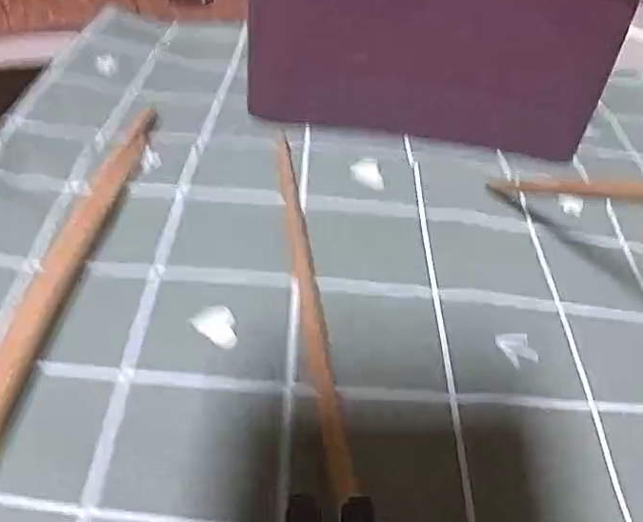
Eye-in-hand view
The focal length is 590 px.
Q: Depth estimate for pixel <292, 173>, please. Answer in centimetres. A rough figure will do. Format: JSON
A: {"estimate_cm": 26}
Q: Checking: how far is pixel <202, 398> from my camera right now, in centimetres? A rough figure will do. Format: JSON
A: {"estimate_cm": 16}
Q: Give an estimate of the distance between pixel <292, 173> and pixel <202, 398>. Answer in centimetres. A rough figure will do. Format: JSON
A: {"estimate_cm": 12}
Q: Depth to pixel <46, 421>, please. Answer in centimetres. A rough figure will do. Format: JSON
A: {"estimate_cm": 15}
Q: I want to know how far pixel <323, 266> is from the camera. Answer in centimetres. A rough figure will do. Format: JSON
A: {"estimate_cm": 21}
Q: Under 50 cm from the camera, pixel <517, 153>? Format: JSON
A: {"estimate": true}
